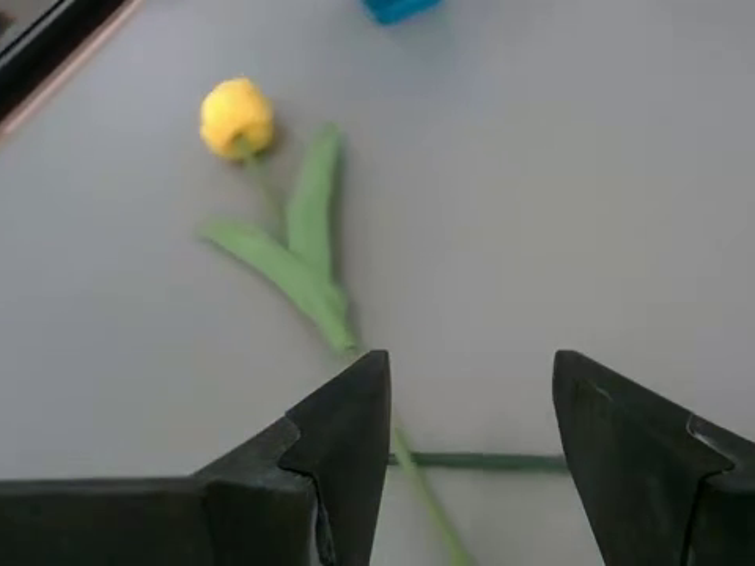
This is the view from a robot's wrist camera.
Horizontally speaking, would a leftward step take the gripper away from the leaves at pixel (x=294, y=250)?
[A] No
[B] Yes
[A]
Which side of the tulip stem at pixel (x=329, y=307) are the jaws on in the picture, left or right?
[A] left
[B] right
[B]
